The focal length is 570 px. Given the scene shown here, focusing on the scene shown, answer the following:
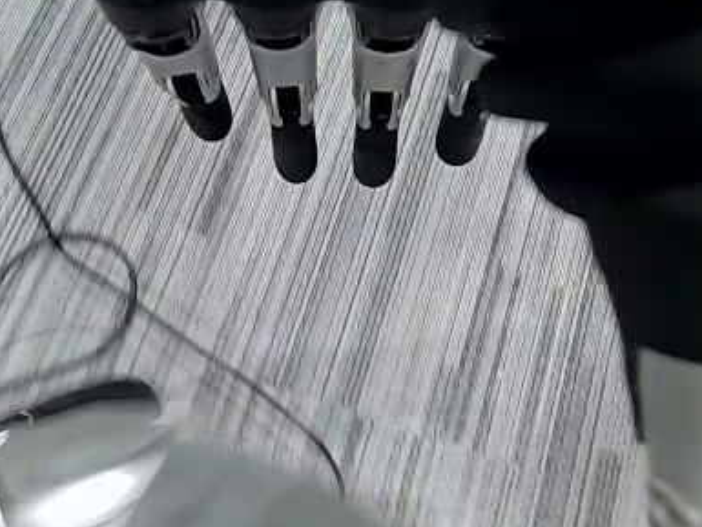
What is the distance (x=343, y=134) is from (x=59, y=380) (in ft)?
1.342

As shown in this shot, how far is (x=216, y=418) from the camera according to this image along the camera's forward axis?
568 mm

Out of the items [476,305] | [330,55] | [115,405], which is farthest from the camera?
[330,55]

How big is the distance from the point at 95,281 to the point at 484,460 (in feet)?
1.466

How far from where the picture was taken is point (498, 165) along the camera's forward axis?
2.320 feet

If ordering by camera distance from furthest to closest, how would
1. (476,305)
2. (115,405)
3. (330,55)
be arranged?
(330,55), (476,305), (115,405)

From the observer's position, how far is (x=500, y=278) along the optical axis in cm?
65.8

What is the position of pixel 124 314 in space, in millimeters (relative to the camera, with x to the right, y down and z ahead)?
(-234, 53, 591)

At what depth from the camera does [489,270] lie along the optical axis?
0.660m

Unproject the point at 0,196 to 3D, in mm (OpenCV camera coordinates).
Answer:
(-370, -70, 617)

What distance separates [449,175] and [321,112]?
0.561 ft

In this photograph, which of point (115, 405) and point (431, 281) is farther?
point (431, 281)

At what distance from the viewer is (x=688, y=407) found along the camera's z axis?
104 mm

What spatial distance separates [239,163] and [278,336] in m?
0.207

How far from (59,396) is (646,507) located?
61.8 cm

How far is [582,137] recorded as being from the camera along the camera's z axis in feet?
0.212

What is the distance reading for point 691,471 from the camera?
0.366 feet

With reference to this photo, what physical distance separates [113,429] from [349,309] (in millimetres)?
265

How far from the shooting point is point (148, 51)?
0.555 ft

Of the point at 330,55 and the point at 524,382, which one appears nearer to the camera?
the point at 524,382

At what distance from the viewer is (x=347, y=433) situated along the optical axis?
578mm

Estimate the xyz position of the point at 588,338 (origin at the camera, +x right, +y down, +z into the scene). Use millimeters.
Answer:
(271, 86, 649)

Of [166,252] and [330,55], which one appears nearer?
[166,252]
